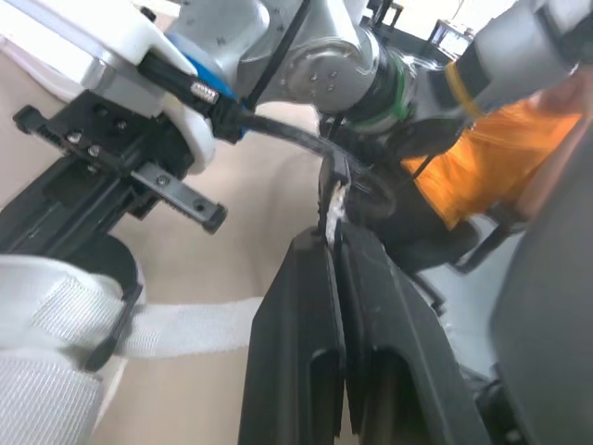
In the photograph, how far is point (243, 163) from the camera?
344 mm

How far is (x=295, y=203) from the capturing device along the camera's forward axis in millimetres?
321

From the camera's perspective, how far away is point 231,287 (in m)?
0.234

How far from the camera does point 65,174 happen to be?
5.92 inches

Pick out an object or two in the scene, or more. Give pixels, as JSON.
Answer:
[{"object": "loose white strap", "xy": [194, 329]}]

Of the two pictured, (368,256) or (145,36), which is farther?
(145,36)

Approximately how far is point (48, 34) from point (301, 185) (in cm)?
25.7

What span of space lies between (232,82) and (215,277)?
0.392ft

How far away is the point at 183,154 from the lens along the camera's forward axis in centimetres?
17.1

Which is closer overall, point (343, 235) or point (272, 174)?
point (343, 235)

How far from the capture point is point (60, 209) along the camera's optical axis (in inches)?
5.66

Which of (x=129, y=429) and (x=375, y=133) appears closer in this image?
(x=129, y=429)

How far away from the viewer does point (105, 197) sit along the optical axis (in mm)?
154

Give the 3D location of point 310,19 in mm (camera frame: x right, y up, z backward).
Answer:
(7, 108, -196)

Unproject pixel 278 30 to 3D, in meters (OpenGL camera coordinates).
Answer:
(-0.010, 0.101, -0.192)

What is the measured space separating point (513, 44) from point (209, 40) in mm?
195

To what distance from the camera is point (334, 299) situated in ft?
0.209
